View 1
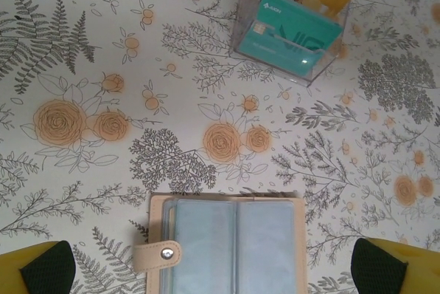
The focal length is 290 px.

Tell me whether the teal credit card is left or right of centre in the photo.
Right
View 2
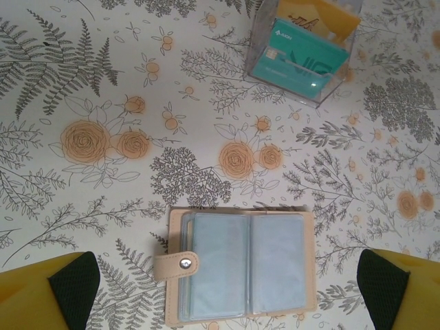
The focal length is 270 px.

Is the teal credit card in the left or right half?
Right
